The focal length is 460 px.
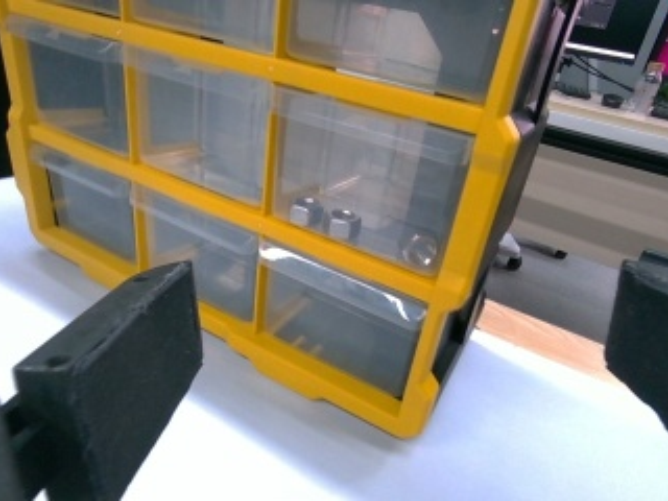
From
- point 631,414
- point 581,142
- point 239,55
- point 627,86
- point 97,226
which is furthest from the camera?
point 627,86

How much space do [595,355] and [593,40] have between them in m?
1.329

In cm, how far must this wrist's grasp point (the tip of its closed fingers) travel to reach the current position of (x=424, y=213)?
13.3

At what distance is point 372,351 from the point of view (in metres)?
0.294

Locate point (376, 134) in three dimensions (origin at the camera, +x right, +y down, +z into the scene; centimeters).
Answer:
(2.2, -5.8, 22.6)

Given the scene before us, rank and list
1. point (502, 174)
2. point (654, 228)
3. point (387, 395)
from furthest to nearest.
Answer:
point (654, 228)
point (387, 395)
point (502, 174)

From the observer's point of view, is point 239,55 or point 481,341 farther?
point 481,341

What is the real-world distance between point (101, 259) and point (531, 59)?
0.362m

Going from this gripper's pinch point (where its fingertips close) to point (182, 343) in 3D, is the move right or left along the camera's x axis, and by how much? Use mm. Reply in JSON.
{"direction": "left", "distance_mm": 46}

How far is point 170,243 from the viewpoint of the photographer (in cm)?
36.6

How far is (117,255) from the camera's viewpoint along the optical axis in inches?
15.96

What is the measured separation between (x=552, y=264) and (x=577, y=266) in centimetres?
11.8

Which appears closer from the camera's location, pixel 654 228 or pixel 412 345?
pixel 412 345

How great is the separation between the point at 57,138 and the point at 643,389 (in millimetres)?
421

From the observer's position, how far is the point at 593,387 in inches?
14.42

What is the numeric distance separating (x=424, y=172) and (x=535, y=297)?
170.1cm

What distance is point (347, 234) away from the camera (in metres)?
0.268

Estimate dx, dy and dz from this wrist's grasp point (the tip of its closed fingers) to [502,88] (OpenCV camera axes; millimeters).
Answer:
(55, -75, 77)

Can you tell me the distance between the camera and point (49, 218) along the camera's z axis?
1.417 ft

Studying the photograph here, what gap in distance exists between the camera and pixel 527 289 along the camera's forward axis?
178.9 cm

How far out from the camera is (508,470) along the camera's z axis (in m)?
0.284

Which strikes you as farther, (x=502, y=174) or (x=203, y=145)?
(x=203, y=145)

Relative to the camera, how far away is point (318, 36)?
0.784ft

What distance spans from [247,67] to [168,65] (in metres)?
0.061

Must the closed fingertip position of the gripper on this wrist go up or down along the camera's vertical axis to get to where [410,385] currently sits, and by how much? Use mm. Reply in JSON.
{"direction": "down", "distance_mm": 74}

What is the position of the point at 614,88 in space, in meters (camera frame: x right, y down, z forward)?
(0.908, -0.524, 1.399)

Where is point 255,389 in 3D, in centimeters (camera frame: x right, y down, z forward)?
(-5.4, 9.7, 32.3)
